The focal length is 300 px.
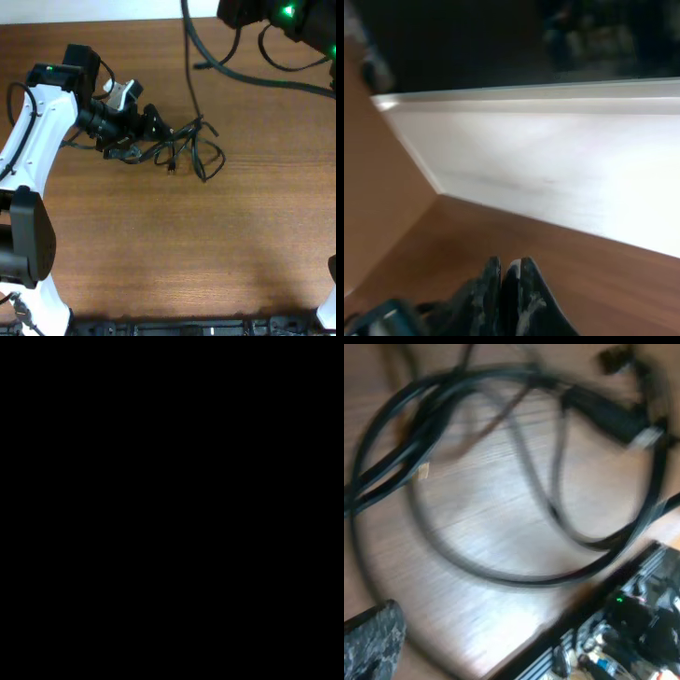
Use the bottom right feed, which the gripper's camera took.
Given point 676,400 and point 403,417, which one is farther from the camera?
point 676,400

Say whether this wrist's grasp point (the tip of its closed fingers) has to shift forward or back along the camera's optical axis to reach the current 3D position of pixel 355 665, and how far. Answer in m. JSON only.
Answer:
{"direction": "back", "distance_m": 0.018}

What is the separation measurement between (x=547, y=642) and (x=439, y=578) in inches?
9.81

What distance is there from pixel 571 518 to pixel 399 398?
0.237 meters

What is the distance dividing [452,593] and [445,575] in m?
0.025

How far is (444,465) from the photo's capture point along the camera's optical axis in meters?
0.232

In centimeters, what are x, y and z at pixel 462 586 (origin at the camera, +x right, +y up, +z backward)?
(-4.6, -7.0, -29.3)

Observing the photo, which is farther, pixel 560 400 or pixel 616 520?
pixel 616 520

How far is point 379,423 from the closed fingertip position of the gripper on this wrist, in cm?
15.9

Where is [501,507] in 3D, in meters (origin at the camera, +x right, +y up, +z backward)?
(-0.009, 0.005, -0.286)

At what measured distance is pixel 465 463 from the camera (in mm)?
243

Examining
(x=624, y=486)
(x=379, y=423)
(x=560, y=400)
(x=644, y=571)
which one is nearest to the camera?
(x=379, y=423)

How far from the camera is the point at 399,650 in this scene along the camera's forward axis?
99 mm

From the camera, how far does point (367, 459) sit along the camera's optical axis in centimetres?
19.6

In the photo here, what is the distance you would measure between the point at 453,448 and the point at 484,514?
0.069 metres

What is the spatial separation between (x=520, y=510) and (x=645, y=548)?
405 millimetres

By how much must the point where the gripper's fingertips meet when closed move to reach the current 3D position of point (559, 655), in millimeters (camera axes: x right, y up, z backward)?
(62, -185, -361)

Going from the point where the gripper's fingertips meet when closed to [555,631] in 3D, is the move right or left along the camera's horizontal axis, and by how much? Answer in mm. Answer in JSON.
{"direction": "right", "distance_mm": 56}

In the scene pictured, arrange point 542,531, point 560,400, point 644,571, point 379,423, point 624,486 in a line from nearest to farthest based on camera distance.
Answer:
point 379,423, point 560,400, point 542,531, point 624,486, point 644,571

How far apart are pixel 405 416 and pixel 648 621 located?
0.451 meters

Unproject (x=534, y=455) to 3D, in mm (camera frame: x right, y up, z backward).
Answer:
(21, 53, -287)

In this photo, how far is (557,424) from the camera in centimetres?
29.0

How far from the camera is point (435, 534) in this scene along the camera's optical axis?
9.86 inches

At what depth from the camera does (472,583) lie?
0.987ft

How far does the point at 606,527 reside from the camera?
44.2 cm

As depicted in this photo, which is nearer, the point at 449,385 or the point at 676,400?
the point at 449,385

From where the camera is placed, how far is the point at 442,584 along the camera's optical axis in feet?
0.906
